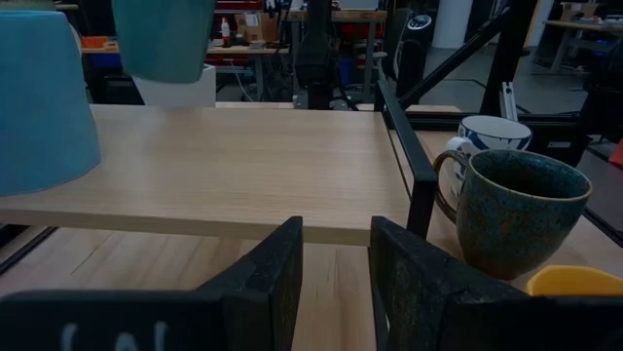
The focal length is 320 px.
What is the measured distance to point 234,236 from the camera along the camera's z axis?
0.572 ft

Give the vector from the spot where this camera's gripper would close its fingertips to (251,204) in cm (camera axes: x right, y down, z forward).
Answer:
(-4.6, -0.4, 7.4)

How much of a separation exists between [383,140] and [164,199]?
17.2 centimetres

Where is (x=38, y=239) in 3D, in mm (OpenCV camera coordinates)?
(-319, 71, 361)

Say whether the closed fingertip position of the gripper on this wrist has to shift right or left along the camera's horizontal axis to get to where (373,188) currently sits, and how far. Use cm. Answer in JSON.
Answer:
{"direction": "right", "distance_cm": 2.8}

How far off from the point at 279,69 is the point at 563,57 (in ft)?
13.642

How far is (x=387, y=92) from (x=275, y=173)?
141mm

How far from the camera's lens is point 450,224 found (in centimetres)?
40.3

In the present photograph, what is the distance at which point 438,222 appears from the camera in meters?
0.407

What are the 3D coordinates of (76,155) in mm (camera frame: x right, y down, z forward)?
(-153, -15, 201)

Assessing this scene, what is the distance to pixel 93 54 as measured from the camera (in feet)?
8.229

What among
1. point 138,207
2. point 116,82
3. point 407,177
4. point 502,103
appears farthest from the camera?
point 116,82

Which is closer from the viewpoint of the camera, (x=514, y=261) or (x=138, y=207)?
(x=138, y=207)

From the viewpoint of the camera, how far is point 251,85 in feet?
11.082

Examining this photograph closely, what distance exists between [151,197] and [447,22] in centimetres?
525.9

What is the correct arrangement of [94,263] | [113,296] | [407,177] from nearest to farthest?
[113,296] → [407,177] → [94,263]

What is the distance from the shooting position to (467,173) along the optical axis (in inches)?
12.09

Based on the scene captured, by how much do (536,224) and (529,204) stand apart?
0.022 m

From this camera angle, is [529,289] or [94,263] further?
[94,263]

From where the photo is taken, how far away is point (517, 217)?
270mm

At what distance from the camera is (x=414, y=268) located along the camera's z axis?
2.85 inches

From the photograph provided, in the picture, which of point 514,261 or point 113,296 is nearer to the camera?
point 113,296

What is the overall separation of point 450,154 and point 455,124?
360mm

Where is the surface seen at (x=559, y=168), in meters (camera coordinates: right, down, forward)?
(0.241, -0.010, 0.305)

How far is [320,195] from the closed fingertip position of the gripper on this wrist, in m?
0.083

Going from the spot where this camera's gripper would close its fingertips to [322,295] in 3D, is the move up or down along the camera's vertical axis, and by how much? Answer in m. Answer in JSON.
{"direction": "down", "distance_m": 0.095}

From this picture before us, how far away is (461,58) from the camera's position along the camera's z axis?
610 millimetres
